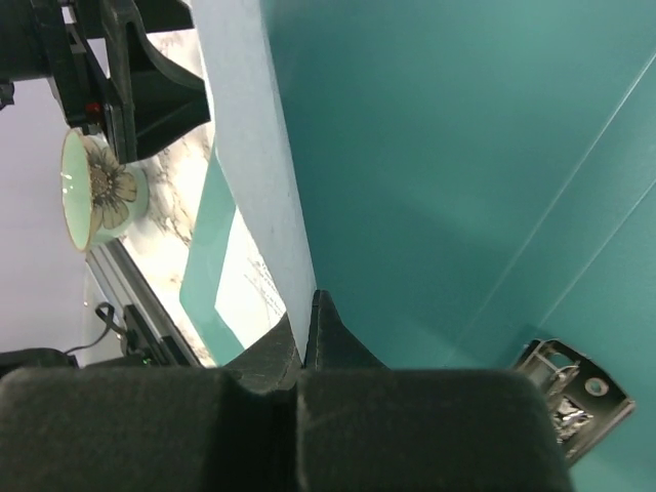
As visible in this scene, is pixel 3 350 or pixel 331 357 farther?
pixel 3 350

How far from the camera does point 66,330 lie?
66.1 centimetres

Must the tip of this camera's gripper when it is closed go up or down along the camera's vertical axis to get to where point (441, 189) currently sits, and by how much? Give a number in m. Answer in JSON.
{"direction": "up", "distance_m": 0.044}

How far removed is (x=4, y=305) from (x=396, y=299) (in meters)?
0.646

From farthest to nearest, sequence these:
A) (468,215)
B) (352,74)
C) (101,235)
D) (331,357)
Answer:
(101,235) > (352,74) > (468,215) > (331,357)

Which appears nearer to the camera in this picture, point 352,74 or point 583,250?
point 583,250

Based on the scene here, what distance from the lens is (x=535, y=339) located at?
0.476 feet

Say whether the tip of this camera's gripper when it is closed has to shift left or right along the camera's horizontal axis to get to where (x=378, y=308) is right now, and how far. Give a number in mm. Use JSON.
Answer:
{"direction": "right", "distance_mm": 30}

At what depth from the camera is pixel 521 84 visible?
0.470 ft

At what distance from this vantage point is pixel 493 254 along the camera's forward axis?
155 millimetres

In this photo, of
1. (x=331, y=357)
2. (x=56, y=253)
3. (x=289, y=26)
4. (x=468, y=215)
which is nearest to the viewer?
(x=331, y=357)

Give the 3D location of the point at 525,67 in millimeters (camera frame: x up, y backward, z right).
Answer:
(64, -142, 69)

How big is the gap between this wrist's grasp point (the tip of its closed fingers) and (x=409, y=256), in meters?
0.056

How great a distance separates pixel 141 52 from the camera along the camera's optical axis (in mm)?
189

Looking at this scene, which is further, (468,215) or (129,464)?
(468,215)

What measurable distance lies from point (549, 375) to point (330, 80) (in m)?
0.170

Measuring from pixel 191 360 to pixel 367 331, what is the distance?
233 millimetres

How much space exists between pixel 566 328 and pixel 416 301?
0.062m

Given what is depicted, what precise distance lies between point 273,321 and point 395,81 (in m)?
0.165

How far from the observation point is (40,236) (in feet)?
1.863

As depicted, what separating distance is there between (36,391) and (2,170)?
619 mm

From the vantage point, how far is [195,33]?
0.321 meters

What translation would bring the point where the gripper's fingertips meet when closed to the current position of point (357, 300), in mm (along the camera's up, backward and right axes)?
(-8, -60, 20)

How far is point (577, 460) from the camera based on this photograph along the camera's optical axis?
0.450 ft

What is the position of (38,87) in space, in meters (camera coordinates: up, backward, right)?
(0.195, -0.482, -0.355)

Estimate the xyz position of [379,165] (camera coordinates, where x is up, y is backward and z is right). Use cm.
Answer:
(3.9, -19.2, 2.3)

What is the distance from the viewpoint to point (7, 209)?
1.727ft
